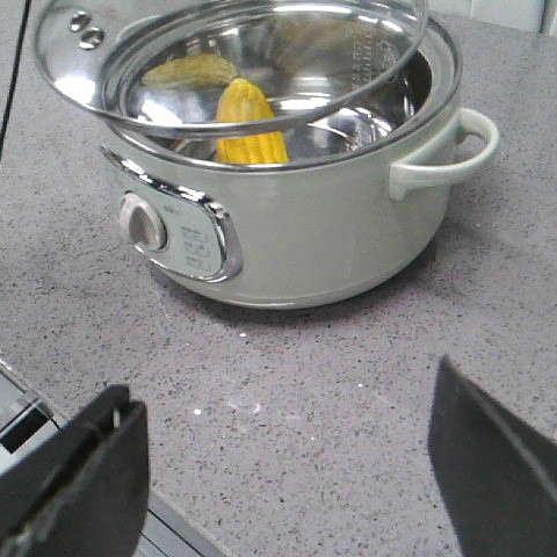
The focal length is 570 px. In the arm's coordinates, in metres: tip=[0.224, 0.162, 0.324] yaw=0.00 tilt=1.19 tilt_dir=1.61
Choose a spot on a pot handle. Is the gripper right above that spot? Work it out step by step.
Pot handle: at (440, 174)
Going straight down, the gripper lands: below the picture
Gap right in the picture ~ 0.078 m
Gap up in the picture ~ 0.194 m
Picture right, in the arm's axes = (cos(yaw), sin(yaw)) = (cos(0.00), sin(0.00)) = (1.000, 0.000)
Picture up, in the arm's axes = (-sin(yaw), cos(yaw)) = (0.000, 1.000)
Move = gap right * picture right + gap up * picture up = 0.078 * (1.000, 0.000) + 0.194 * (0.000, 1.000) = (0.078, 0.194) m
Target = tip + move = (0.224, 0.162) + (0.078, 0.194) = (0.302, 0.356) m
Distance to move = sqrt(0.078**2 + 0.194**2) = 0.209 m
Lined up (within 0.02 m)? 0.209 >= 0.02, so no
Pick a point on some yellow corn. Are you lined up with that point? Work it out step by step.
Yellow corn: at (254, 149)
Going straight down, the gripper lands: below the picture
Gap right in the picture ~ -0.027 m
Gap up in the picture ~ 0.275 m
Picture right, in the arm's axes = (cos(yaw), sin(yaw)) = (cos(0.00), sin(0.00)) = (1.000, 0.000)
Picture up, in the arm's axes = (-sin(yaw), cos(yaw)) = (0.000, 1.000)
Move = gap right * picture right + gap up * picture up = -0.027 * (1.000, 0.000) + 0.275 * (0.000, 1.000) = (-0.027, 0.275) m
Target = tip + move = (0.224, 0.162) + (-0.027, 0.275) = (0.197, 0.437) m
Distance to move = sqrt((-0.027)**2 + 0.275**2) = 0.276 m
Lined up (within 0.02 m)? 0.276 >= 0.02, so no
